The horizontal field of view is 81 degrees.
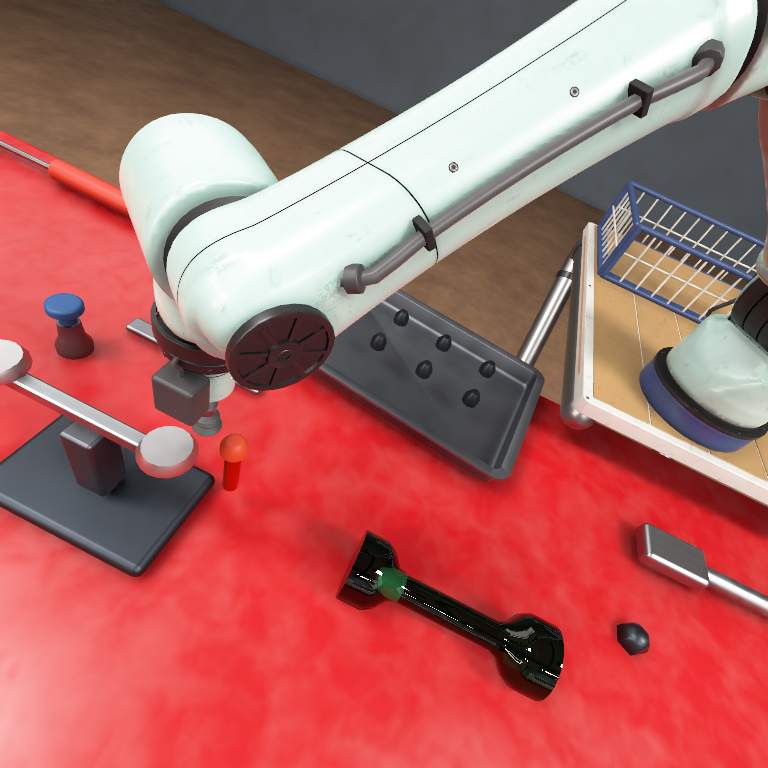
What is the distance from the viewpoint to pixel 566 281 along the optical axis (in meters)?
1.13

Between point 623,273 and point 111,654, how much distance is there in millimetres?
1007

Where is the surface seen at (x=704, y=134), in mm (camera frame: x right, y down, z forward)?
(2725, -2122, 3797)

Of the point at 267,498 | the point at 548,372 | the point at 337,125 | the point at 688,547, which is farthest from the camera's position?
the point at 337,125

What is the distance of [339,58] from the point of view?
4378 mm

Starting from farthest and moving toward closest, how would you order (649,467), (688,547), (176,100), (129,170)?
1. (176,100)
2. (649,467)
3. (688,547)
4. (129,170)

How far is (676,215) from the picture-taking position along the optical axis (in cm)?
422.7

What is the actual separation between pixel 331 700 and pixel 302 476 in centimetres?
22.3

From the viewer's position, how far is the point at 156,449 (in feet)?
1.14

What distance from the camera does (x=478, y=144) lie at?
7.26 inches

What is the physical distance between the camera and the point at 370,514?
0.52 metres

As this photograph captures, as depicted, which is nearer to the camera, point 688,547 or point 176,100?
point 688,547

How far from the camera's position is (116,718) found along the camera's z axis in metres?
0.34

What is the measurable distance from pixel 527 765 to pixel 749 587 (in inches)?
15.98

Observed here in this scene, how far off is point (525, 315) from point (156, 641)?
2550mm

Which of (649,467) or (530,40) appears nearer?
(530,40)

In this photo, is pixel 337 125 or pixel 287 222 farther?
pixel 337 125

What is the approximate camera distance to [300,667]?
0.40 metres

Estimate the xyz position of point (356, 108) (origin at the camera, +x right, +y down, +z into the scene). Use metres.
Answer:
(-0.261, -2.616, 4.240)

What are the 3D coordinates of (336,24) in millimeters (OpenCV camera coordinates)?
(-448, -3391, 4212)

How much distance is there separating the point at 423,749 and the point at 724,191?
5116 mm

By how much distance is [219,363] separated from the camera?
286mm

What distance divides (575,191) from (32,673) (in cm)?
504.9
